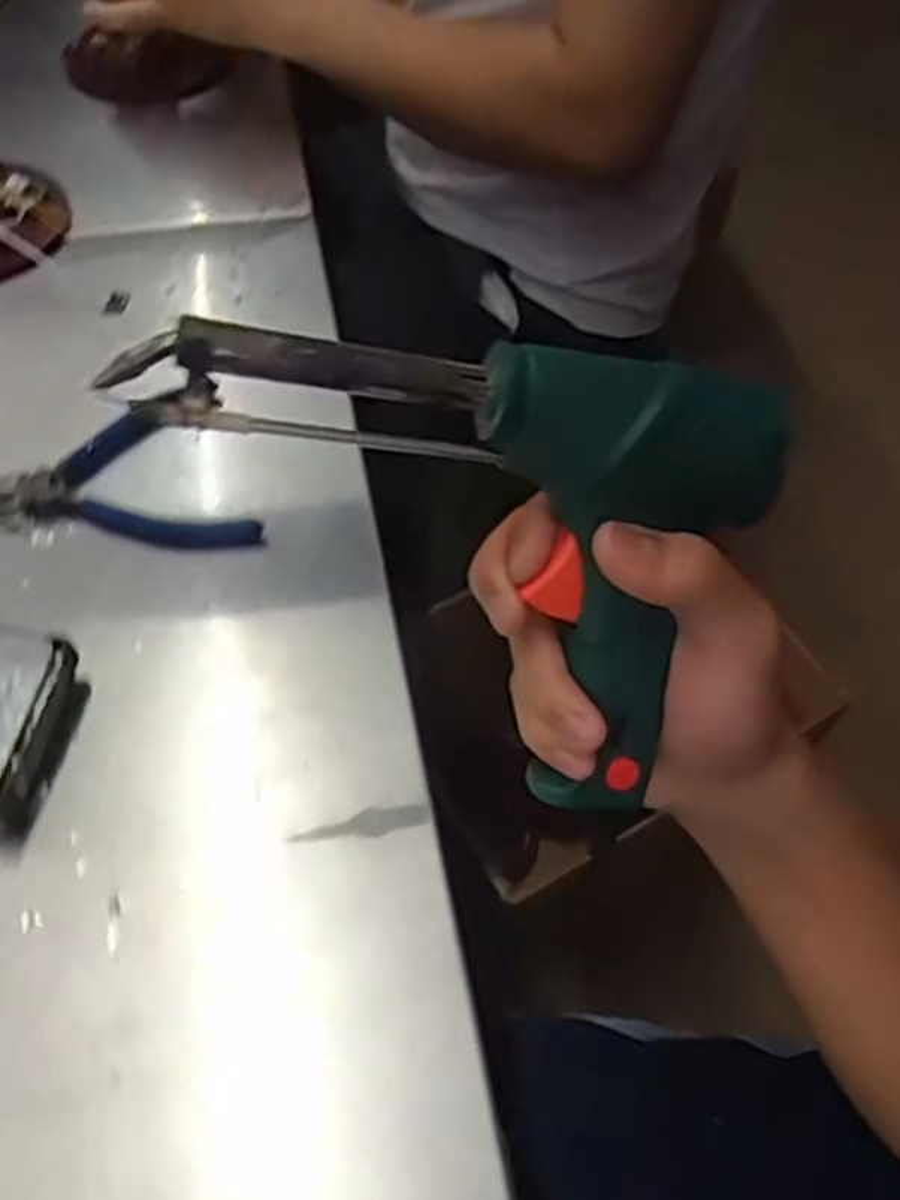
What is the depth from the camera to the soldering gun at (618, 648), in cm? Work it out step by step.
Edges: (94, 389), (770, 389)
Real span across the line of sight ≈ 20.4 cm
Span in the image = 770 − 94 = 676 px
Focal length ≈ 890 px
Distance from the camera = focal length × real span ÷ span in the image = 890 × 20.4 ÷ 676 = 26.9 cm
